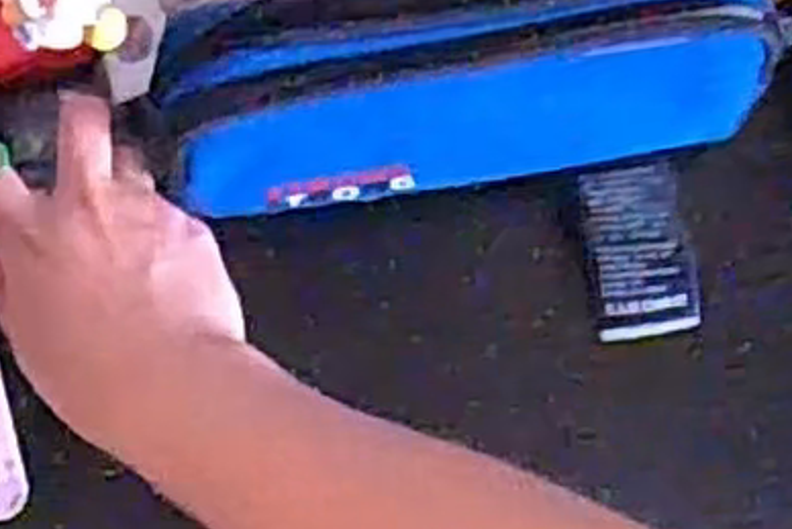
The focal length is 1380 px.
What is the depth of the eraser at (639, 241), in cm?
53.3
